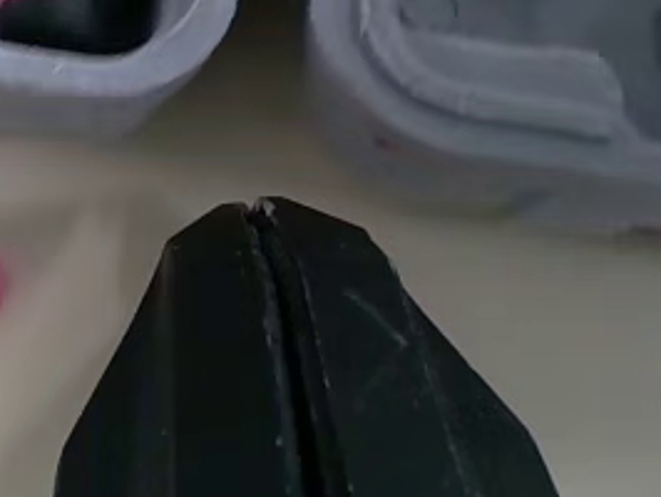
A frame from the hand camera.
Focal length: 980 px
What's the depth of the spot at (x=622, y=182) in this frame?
About 3.9 inches.
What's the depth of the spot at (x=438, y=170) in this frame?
About 3.8 inches.
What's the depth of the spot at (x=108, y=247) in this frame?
About 3.6 inches.
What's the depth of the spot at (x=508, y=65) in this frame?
About 3.8 inches.
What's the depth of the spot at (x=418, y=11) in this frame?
About 4.4 inches.
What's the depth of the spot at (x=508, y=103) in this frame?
About 3.7 inches.
